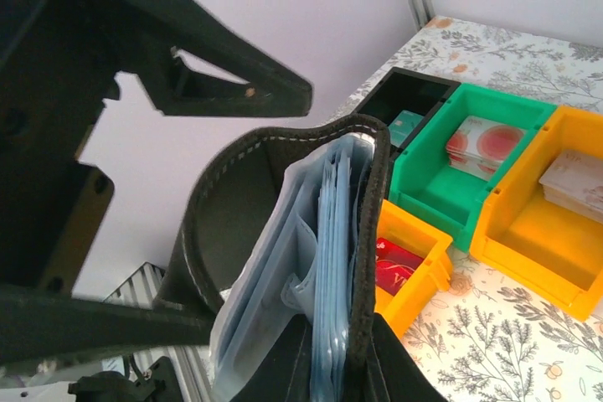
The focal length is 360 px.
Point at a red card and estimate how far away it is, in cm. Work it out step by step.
Pixel: (399, 263)
Opposite edges: (380, 287), (401, 247)
Span in pixels = sqrt((401 - 380)^2 + (287 - 247)^2) = 45 px
True span: about 5.5 cm
Depth = focal length * true span / span in pixels = 360 * 5.5 / 45 = 44.0 cm
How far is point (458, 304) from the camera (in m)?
0.40
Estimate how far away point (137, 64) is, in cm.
13.4
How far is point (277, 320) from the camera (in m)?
0.09
